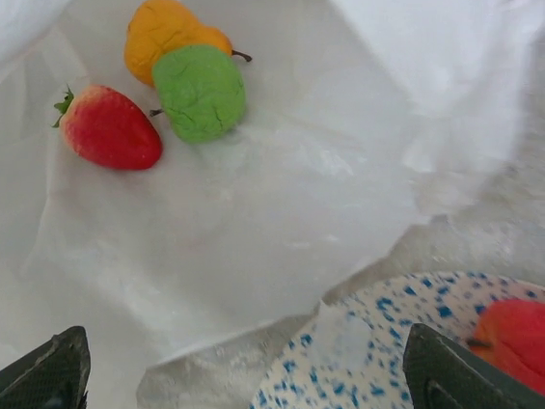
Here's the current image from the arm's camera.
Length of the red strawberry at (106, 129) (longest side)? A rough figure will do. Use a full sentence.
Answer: The object referred to as the red strawberry at (106, 129) is roughly 9 cm long.
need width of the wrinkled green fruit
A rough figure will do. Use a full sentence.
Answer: To grasp the wrinkled green fruit, the gripper must open about 6 cm.
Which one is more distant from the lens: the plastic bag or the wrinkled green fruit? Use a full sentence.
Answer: Comparing how far the plastic bag and the wrinkled green fruit are from the camera, the farther is the plastic bag.
